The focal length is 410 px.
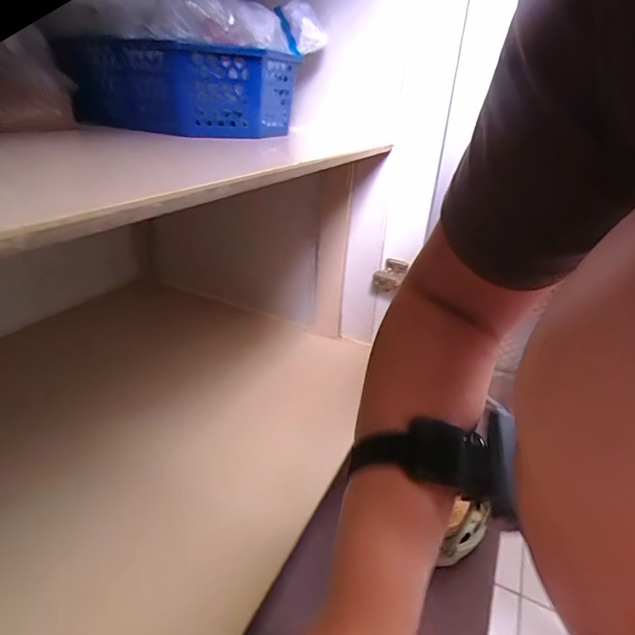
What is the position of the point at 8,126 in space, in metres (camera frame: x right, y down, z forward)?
(-0.256, -0.158, 0.343)

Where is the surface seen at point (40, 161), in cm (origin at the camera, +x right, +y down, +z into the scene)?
(-25.3, -14.3, 37.8)

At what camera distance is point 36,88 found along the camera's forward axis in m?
0.35

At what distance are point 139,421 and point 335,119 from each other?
0.40 m

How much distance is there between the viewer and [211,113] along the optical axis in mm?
383

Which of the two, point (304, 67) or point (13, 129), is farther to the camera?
point (304, 67)

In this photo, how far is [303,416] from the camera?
1.518 ft

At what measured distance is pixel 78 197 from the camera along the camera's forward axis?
41.9 centimetres

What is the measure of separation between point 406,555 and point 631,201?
0.21 metres

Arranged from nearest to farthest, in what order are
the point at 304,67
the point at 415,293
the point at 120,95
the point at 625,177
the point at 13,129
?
1. the point at 625,177
2. the point at 415,293
3. the point at 13,129
4. the point at 120,95
5. the point at 304,67

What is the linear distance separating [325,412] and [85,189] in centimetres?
34.3

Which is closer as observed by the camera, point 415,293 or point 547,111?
point 547,111

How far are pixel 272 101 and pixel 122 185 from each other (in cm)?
17.5

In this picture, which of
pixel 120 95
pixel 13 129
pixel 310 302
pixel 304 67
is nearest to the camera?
pixel 13 129

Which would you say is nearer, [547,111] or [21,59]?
[547,111]

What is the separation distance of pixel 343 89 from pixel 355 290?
249 millimetres

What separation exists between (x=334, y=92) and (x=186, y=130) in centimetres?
17.8

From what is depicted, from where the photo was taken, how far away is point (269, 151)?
1.440 ft

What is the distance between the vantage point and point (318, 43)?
0.43m

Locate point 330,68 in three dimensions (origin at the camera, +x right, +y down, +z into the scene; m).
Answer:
(0.014, -0.269, 0.447)

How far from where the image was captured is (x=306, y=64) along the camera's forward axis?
43.4cm

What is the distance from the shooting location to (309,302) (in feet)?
1.98

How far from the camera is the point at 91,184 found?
419mm
